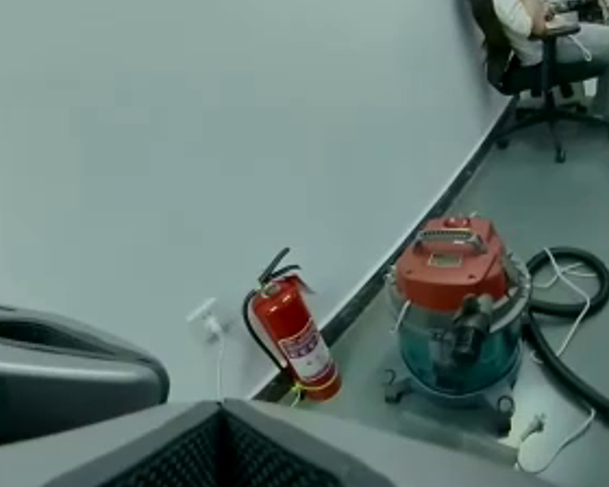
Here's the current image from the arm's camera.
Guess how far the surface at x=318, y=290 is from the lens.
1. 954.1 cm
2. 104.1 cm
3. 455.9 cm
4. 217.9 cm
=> 2.
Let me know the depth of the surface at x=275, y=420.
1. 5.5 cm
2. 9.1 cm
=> 2.
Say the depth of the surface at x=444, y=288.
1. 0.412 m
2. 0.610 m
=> 2.
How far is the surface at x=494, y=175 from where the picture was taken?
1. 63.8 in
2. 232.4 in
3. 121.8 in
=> 1.
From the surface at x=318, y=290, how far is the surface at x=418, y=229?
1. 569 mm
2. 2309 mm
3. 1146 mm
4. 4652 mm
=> 1.
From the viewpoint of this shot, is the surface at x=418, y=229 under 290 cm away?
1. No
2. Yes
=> 2.
